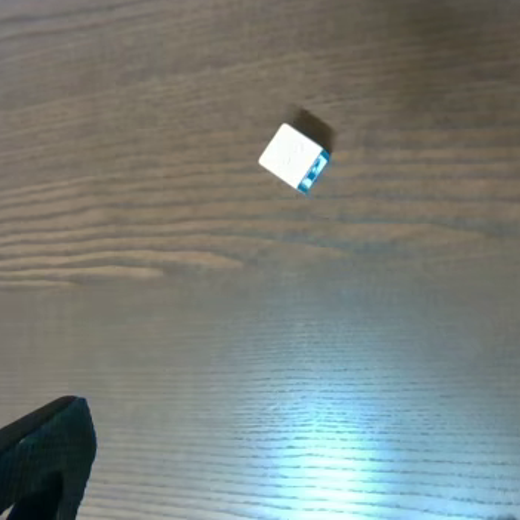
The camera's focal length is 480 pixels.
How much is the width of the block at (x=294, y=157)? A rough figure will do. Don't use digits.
Four centimetres
